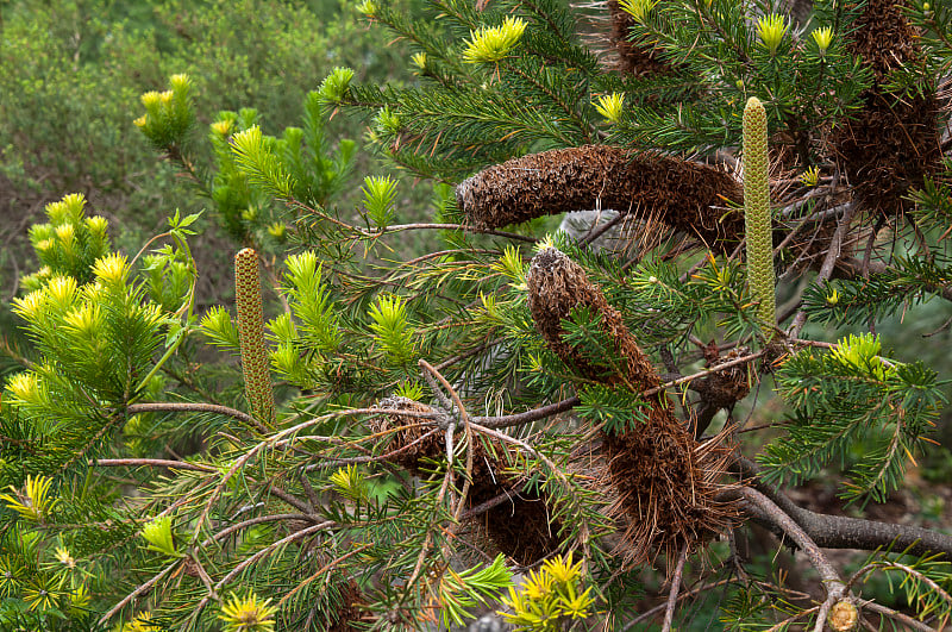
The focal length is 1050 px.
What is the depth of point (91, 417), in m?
0.644
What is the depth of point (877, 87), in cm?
73.7
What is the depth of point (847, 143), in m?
0.770
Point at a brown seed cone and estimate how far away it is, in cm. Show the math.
Pixel: (644, 452)
Edges: (546, 250), (696, 545)
Span in pixels = √((696 − 546)² + (545 − 250)²) = 331 px
Real span ≈ 22.4 cm
Depth = focal length × real span / span in pixels = 1050 × 22.4 / 331 = 71.1 cm
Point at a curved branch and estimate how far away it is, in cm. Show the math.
Pixel: (194, 410)
Edges: (129, 405), (267, 429)
Span in pixels = √((267 − 129)² + (429 − 405)²) = 140 px
Real span ≈ 8.9 cm
Depth = focal length × real span / span in pixels = 1050 × 8.9 / 140 = 66.8 cm
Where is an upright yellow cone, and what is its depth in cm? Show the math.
Pixel: (758, 213)
Edges: (751, 97), (768, 337)
Span in pixels = √((768 − 751)² + (337 − 97)²) = 241 px
Real span ≈ 15.5 cm
Depth = focal length × real span / span in pixels = 1050 × 15.5 / 241 = 67.5 cm
